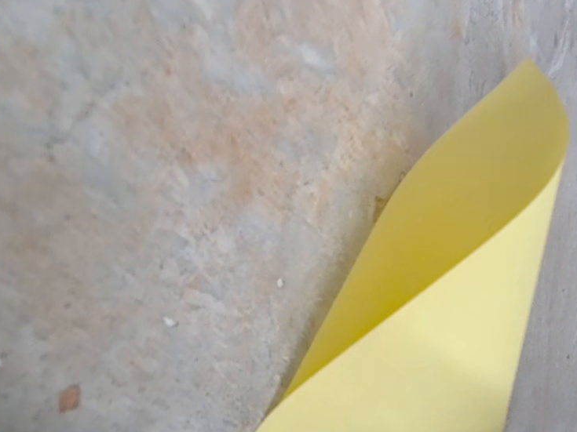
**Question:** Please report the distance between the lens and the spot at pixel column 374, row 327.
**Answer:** Somewhere near 10.1 cm.

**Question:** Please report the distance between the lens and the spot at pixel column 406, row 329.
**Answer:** Somewhere near 10.3 cm.

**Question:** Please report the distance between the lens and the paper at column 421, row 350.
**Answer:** Somewhere near 10.5 cm.

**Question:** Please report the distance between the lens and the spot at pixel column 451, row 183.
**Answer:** Somewhere near 12.2 cm.

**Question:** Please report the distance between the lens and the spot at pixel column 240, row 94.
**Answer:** Somewhere near 8.5 cm.

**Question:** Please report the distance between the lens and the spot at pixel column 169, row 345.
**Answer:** Somewhere near 7.5 cm.

